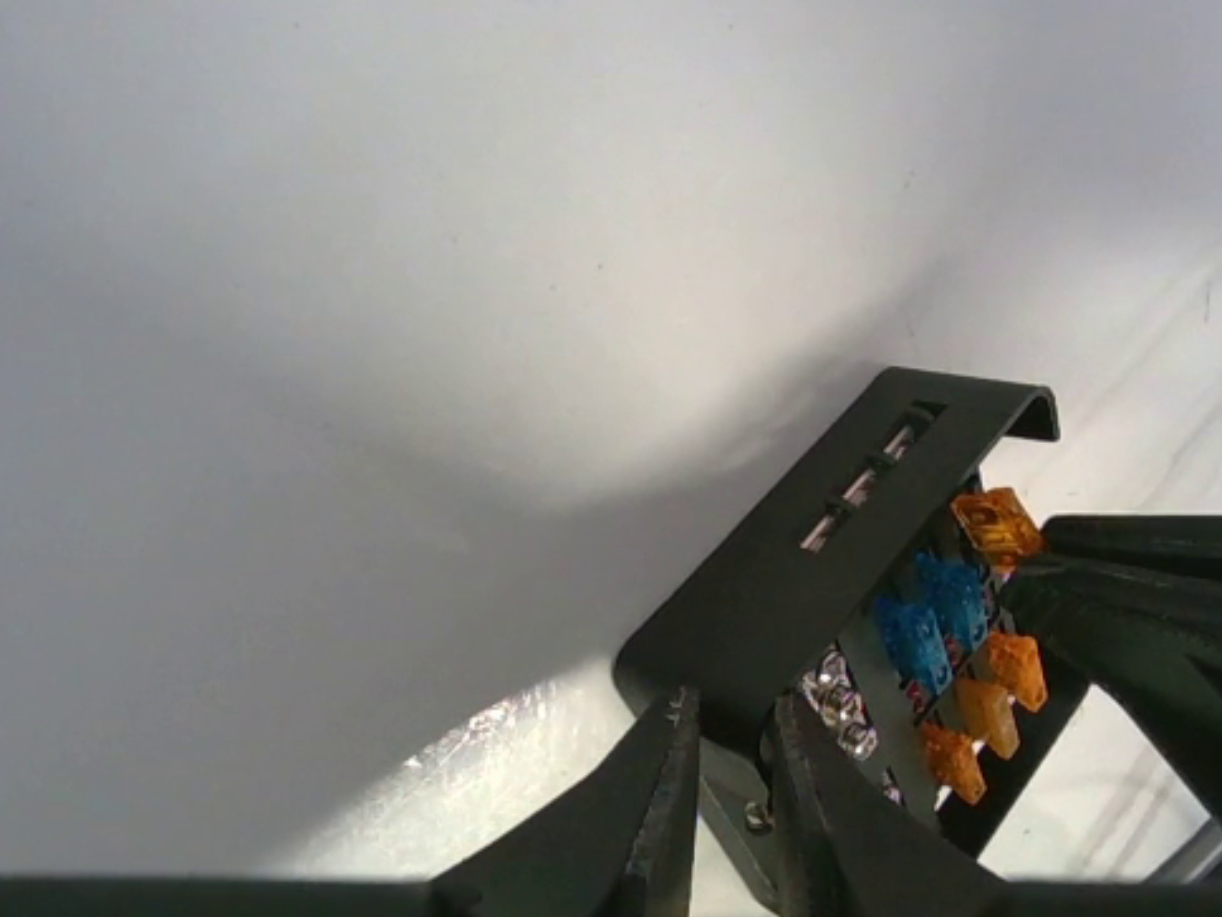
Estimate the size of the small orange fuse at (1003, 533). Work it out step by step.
Physical size: about 1.4 cm
Edge pixels: (978, 492), (1019, 559)
Size in the image = sqrt((1019 - 978)^2 + (559 - 492)^2) = 79 px
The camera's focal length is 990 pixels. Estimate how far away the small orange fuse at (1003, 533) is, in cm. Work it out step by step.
Distance from the camera = focal length * physical size / size in the image = 990 * 1.4 / 79 = 17.5 cm
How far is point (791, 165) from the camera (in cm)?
15.7
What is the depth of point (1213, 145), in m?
0.267
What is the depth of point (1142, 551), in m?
0.162
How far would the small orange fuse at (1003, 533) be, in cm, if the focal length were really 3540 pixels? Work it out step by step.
Distance from the camera = focal length * physical size / size in the image = 3540 * 1.4 / 79 = 62.7 cm
